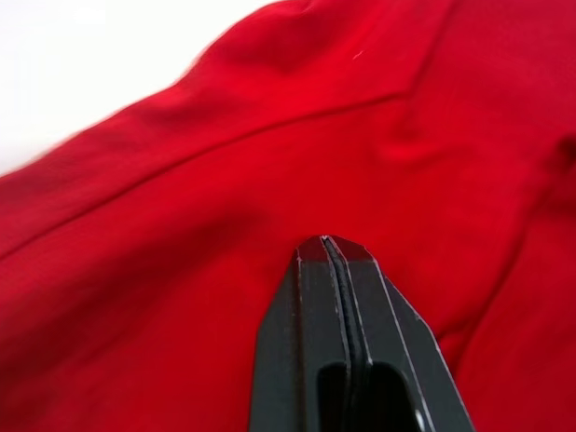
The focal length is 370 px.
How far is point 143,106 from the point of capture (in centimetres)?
10.1

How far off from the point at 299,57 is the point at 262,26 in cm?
1.5

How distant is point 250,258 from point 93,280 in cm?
3.7

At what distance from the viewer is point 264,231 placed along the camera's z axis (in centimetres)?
9.6

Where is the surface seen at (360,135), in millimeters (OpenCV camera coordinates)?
(21, -24, 109)

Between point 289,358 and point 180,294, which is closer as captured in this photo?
point 289,358

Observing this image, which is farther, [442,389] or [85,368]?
[85,368]

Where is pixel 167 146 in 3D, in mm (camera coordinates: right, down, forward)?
(-32, -19, 98)

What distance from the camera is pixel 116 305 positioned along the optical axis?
84 millimetres

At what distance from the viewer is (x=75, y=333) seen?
0.080 metres

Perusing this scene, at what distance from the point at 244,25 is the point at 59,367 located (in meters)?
0.106

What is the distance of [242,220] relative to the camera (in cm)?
9.6

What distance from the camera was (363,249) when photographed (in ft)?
0.264

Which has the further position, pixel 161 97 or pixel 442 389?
pixel 161 97

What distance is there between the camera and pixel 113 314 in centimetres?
8.3

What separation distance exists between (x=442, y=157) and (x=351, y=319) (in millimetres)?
66

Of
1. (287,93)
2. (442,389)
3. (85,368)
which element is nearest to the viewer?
(442,389)

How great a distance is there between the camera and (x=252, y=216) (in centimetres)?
9.6

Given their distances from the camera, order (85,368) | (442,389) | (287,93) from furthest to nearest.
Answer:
(287,93) > (85,368) > (442,389)

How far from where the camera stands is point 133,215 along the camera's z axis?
0.293ft

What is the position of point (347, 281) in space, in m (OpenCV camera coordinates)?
(0.011, 0.012, 0.069)

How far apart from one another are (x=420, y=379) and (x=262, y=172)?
6.5cm

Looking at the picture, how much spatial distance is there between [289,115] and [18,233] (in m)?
0.076
